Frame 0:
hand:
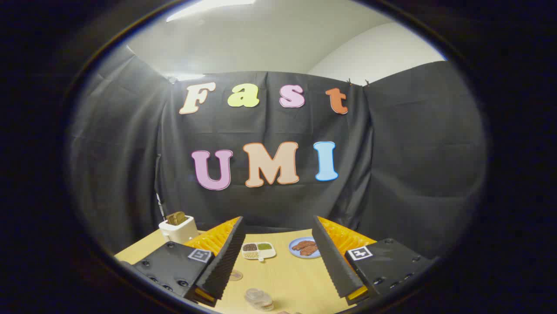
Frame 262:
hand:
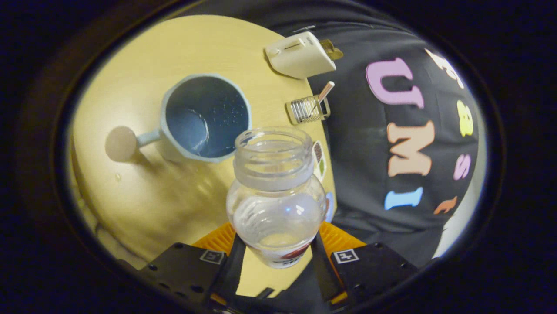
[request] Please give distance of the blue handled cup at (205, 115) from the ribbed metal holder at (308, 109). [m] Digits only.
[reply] 0.278
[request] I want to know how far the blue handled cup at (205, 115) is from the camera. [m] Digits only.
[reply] 0.136
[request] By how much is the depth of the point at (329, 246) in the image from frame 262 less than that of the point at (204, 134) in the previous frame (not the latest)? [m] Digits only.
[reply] 0.781
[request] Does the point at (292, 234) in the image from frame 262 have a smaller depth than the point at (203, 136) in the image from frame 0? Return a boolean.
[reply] true
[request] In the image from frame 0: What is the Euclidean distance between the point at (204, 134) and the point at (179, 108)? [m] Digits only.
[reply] 0.402
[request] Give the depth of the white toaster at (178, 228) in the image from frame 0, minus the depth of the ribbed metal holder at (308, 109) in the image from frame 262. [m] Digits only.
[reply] 0.104
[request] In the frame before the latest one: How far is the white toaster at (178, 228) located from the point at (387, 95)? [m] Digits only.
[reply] 1.603
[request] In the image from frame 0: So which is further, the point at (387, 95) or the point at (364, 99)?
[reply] point at (364, 99)
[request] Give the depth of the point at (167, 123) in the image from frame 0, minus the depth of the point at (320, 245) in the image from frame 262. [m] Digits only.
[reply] 0.744
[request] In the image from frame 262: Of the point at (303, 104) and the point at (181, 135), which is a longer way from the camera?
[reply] point at (303, 104)
